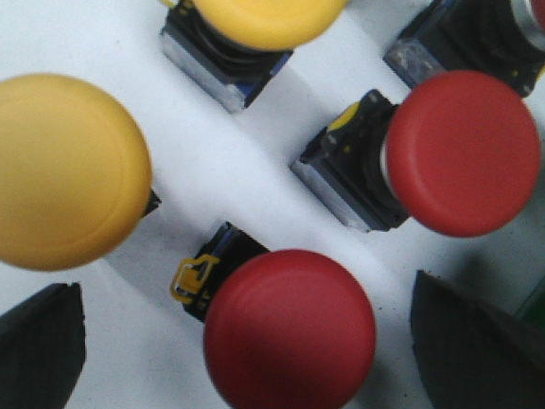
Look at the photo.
Q1. Tell me if the red button near (290, 323) would slide into a 2.6 centimetres opening without touching the sides.
(a) Yes
(b) No
A1. b

Q2. Distance between the red button near (290, 323) and the yellow button near (48, 173) please
(a) 6 centimetres
(b) 15 centimetres
(c) 9 centimetres
A2. a

